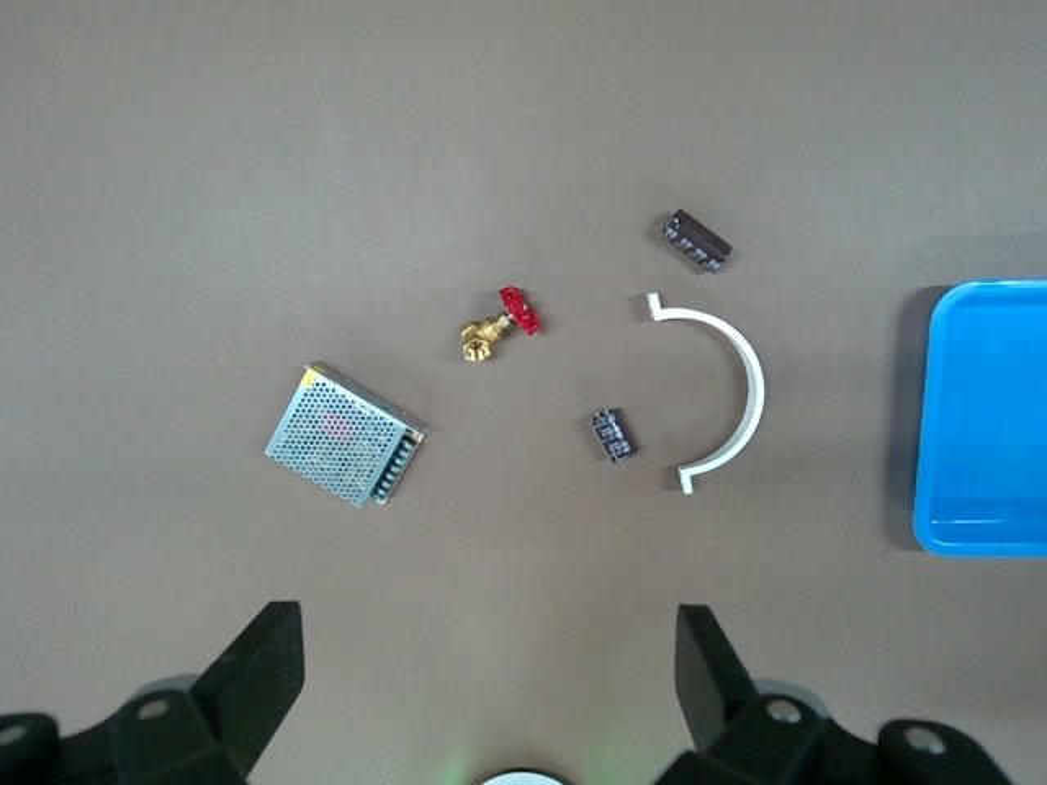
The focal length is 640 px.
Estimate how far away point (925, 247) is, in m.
0.592
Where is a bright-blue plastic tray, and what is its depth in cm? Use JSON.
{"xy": [979, 506], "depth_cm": 62.9}
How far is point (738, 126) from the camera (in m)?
0.582
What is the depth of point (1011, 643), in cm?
65.6
